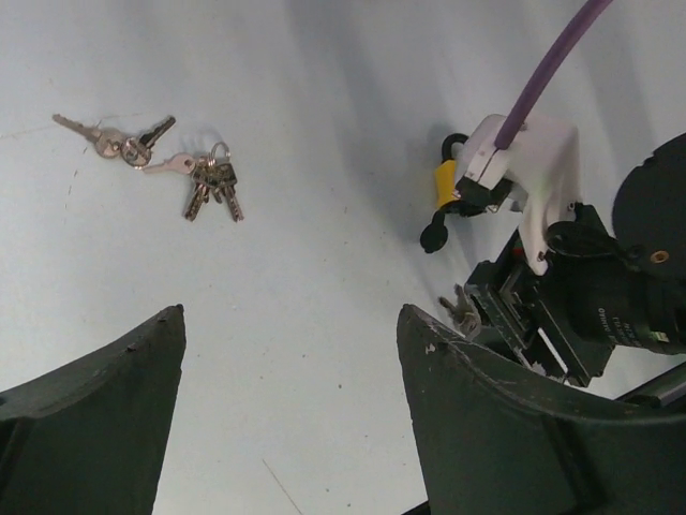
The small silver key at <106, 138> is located 20 centimetres from the end effector's fingertips.
